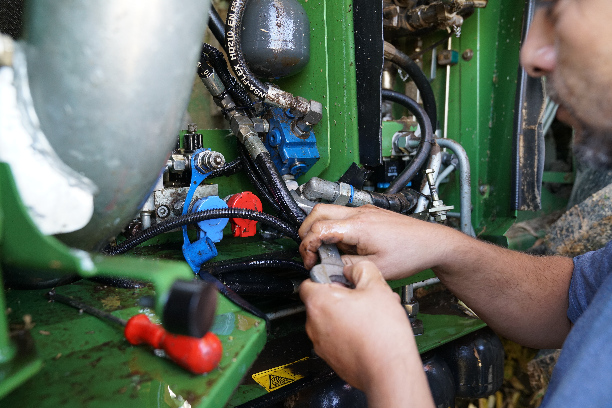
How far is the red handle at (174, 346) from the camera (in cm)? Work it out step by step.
Endpoints: (129, 318), (220, 360)
Real size ≈ 8.5 cm
Size in pixels = √((220 - 129)² + (360 - 318)²) = 100 px
Focal length ≈ 480 px
Depth = focal length × real size / size in pixels = 480 × 8.5 / 100 = 40.8 cm
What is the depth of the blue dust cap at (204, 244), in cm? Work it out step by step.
Endpoints: (205, 148), (196, 273)
Real size ≈ 16.6 cm
Size in pixels = √((205 - 196)² + (273 - 148)²) = 125 px
Depth = focal length × real size / size in pixels = 480 × 16.6 / 125 = 63.7 cm
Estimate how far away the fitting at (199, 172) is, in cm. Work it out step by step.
Endpoints: (205, 148), (195, 273)
Real size ≈ 16.6 cm
Size in pixels = √((205 - 195)² + (273 - 148)²) = 125 px
Depth = focal length × real size / size in pixels = 480 × 16.6 / 125 = 63.7 cm
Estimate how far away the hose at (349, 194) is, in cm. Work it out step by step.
Endpoints: (298, 188), (416, 202)
Real size ≈ 16.6 cm
Size in pixels = √((416 - 298)² + (202 - 188)²) = 119 px
Depth = focal length × real size / size in pixels = 480 × 16.6 / 119 = 67.0 cm
